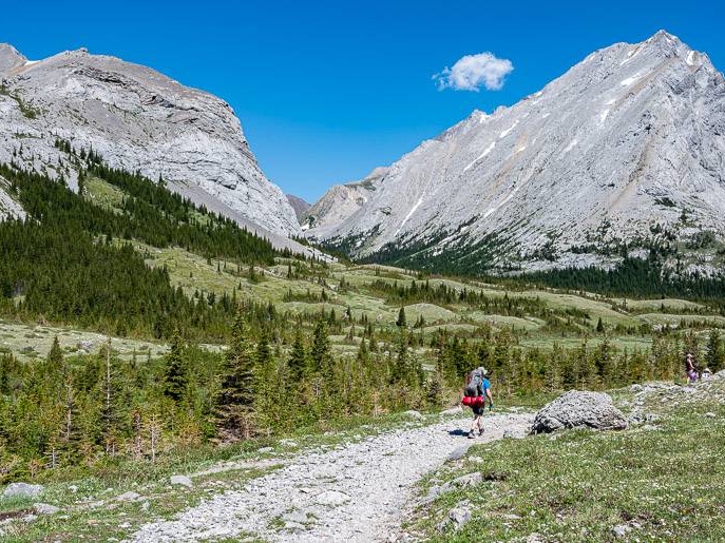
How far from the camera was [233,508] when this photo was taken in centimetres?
1712

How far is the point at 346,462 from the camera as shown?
2400 cm

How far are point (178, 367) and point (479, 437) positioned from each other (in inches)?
1581

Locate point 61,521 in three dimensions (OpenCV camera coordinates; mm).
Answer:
(-8506, 7084, 15417)

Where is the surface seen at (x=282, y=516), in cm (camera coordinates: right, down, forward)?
(-235, 716, 1611)

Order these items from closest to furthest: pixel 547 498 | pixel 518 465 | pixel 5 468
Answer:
1. pixel 547 498
2. pixel 518 465
3. pixel 5 468

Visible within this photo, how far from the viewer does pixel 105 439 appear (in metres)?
46.3

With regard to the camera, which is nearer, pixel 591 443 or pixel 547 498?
pixel 547 498

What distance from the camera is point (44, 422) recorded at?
4787 centimetres

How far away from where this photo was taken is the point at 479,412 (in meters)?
29.0

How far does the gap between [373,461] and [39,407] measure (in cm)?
4476

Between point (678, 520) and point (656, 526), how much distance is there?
0.44 m

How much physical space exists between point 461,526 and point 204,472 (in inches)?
489

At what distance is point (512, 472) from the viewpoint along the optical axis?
1772 centimetres

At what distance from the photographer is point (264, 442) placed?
2819 centimetres

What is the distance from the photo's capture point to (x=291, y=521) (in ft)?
51.5

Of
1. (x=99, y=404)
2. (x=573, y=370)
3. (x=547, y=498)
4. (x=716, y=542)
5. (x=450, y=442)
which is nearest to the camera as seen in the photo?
(x=716, y=542)

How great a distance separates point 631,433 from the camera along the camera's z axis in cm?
2238

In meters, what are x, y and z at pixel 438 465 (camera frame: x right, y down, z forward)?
(3.11, 8.01, 22.95)

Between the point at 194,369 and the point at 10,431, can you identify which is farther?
the point at 194,369

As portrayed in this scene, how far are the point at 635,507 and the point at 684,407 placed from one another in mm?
20220

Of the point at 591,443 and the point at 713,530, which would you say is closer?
the point at 713,530

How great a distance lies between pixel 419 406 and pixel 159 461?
1516 inches
